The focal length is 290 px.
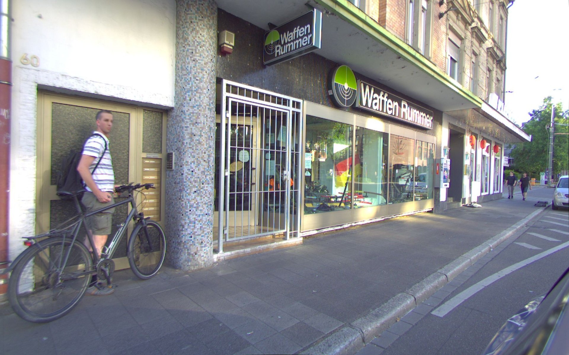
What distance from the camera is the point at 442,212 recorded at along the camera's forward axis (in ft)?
34.4

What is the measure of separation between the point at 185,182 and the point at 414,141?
32.7ft

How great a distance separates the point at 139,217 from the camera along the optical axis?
3989mm

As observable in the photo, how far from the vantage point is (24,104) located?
3104 mm

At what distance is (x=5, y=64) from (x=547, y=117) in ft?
220

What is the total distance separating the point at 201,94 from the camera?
403 cm

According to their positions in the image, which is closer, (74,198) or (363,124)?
(74,198)

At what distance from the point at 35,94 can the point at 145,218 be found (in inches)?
74.9

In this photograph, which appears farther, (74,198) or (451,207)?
(451,207)

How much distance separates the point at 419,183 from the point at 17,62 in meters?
11.5

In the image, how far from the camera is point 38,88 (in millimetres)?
3385

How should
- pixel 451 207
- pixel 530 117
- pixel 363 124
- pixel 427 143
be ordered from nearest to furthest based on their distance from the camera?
pixel 363 124, pixel 427 143, pixel 451 207, pixel 530 117

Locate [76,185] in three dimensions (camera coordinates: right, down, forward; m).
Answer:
(-2.21, 0.12, 3.19)

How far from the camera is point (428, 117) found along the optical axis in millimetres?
9462

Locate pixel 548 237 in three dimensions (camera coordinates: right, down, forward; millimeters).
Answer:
(6435, 1460, 7067)

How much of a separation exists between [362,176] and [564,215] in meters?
8.69

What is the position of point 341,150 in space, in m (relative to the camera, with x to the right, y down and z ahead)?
(1.69, -0.63, 8.09)

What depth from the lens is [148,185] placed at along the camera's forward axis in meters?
4.23

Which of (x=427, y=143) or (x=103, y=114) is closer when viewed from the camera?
(x=103, y=114)

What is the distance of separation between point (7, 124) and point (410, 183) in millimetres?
10236

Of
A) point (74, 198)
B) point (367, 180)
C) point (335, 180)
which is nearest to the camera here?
point (74, 198)

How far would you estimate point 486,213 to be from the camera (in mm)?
10545

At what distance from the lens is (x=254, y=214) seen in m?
6.06
